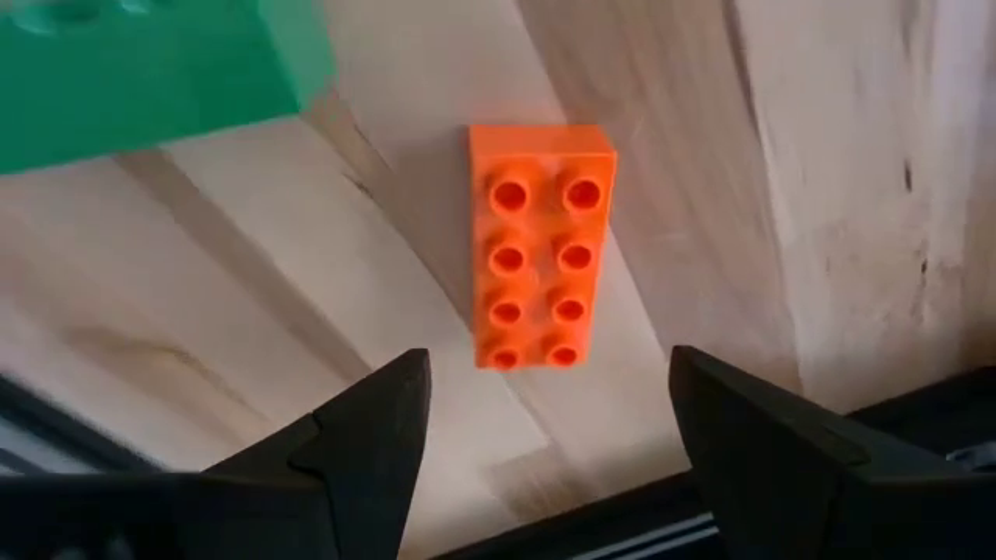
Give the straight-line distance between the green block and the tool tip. around 9.5 cm
